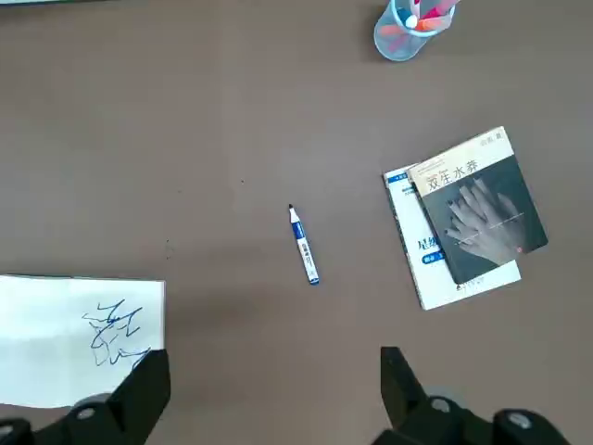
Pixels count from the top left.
Please report the distance between the fingertips and the marker. (in millimetres) Roughly is fine. -> Approximately 426 millimeters.
